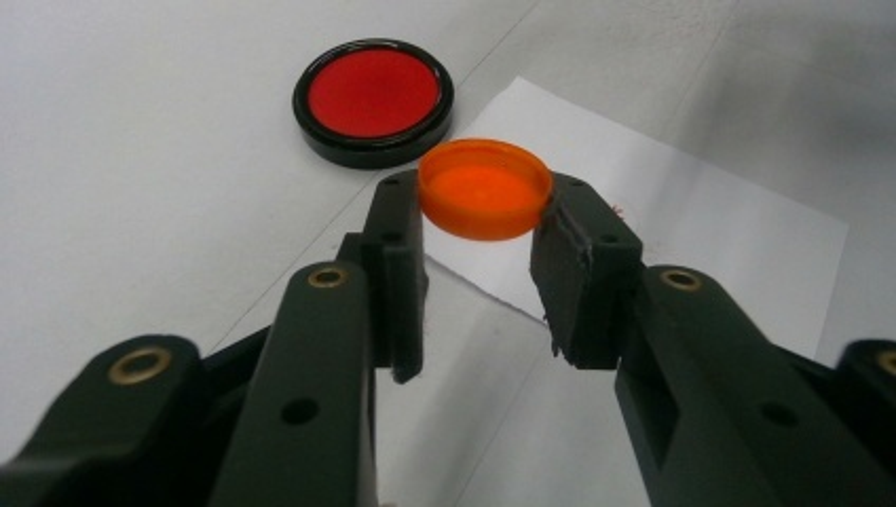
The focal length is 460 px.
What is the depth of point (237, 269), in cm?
16.8
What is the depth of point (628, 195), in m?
0.186
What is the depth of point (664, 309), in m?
0.062
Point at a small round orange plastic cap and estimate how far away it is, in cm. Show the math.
Pixel: (487, 182)
Endpoints: (421, 190), (550, 190)
Size in the image = 550 - 421 = 129 px
Physical size ≈ 2.4 cm
Distance from the camera = focal length × physical size / size in the image = 460 × 2.4 / 129 = 8.6 cm
